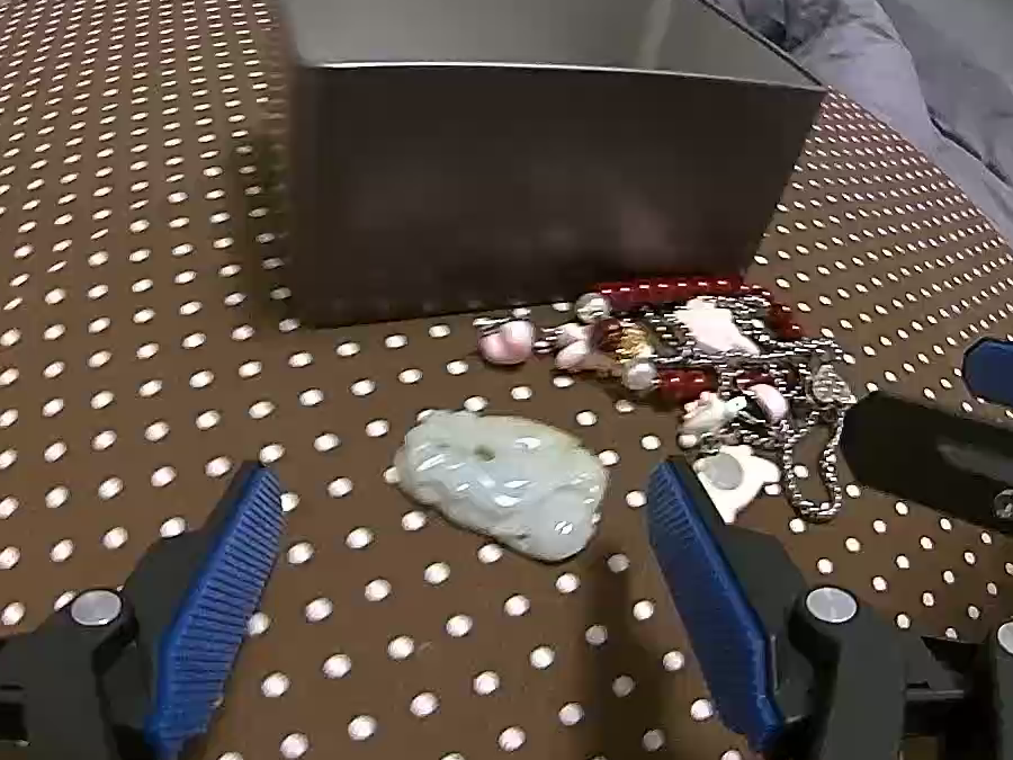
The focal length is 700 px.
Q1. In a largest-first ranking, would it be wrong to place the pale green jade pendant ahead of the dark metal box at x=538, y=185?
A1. Yes.

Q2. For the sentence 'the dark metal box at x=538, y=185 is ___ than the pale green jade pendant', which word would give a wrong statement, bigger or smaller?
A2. Smaller.

